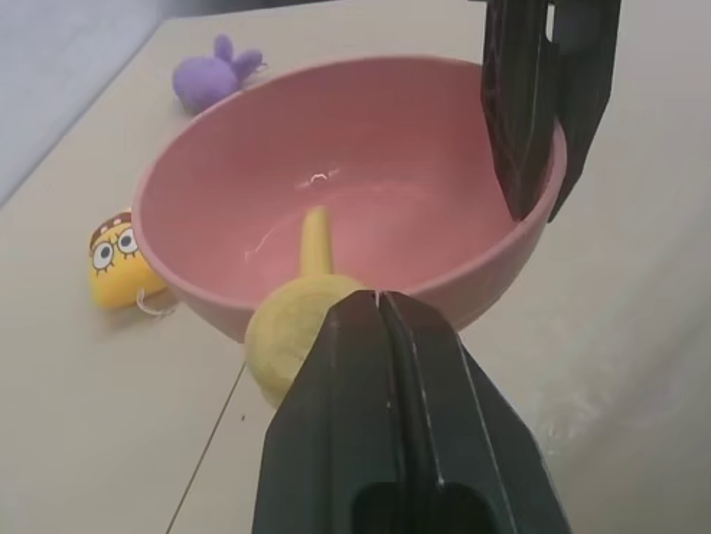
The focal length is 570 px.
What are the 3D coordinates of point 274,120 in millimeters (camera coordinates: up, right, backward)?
(55, -31, -215)

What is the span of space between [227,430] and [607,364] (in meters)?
0.213

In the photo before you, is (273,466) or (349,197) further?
(349,197)

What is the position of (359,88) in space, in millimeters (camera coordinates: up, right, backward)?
(66, 1, -213)

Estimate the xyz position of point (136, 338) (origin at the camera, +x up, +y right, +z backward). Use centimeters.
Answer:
(-5.1, -15.5, -39.7)

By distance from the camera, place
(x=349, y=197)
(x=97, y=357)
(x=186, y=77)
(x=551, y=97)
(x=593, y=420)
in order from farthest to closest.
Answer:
(x=186, y=77)
(x=97, y=357)
(x=593, y=420)
(x=349, y=197)
(x=551, y=97)

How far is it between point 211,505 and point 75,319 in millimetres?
208

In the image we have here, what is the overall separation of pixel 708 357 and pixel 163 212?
0.890 ft

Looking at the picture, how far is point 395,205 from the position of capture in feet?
0.694

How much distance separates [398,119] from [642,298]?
19.7 cm

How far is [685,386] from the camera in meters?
0.283

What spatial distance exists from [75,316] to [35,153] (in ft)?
1.001

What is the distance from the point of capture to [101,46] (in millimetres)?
729

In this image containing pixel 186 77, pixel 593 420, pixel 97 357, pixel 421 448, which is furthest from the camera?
pixel 186 77

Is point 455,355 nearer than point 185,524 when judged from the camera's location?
Yes

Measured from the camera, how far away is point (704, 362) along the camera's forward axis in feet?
0.945

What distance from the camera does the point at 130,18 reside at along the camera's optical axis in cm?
77.7

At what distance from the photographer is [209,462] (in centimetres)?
31.6

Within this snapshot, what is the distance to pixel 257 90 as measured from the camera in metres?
0.210

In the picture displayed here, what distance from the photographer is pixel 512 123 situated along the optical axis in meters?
0.154

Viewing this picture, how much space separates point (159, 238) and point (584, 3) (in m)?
0.136

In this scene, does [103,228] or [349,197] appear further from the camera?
[103,228]

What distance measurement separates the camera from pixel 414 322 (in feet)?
0.252
